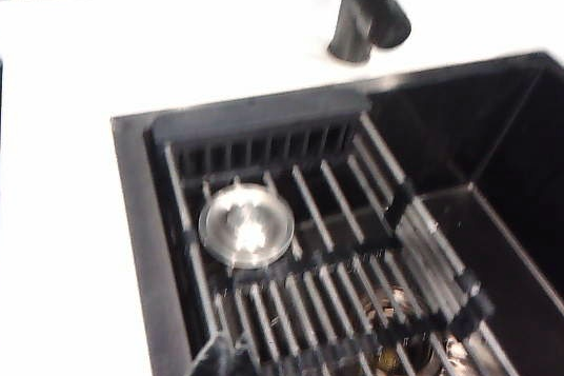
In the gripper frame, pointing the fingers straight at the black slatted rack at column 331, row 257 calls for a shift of 5.5 centimeters to the right and 20.4 centimeters down.
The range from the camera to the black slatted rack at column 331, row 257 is 43.1 centimeters.
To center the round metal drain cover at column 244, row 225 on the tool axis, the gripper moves 2.4 centimeters to the left and 17.8 centimeters down.
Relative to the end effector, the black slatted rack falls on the right.
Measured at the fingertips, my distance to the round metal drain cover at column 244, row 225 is 33.5 centimeters.
